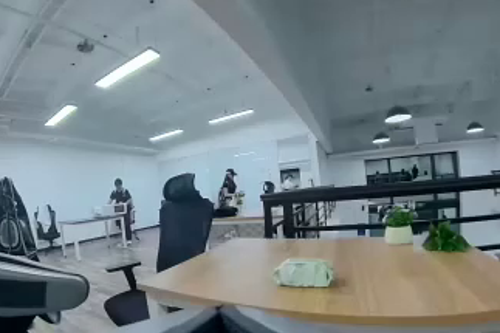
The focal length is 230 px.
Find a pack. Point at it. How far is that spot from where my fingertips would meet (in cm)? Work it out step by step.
Where the fingertips would meet: at (205, 303), depth ≈ 10.7 cm
Pack: at (305, 274), depth ≈ 62.9 cm
Ahead = object depth − fingertip depth = 62.9 − 10.7 = 52.2 cm
Right of the fingertips ≈ 25.1 cm
Down from the fingertips ≈ 17.9 cm
Total distance = √(ahead² + right² + down²) = √(52.2² + 25.1² + 17.9²) = 60.6 cm
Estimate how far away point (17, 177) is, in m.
4.460
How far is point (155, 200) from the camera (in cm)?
693.4
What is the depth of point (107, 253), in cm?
454.4
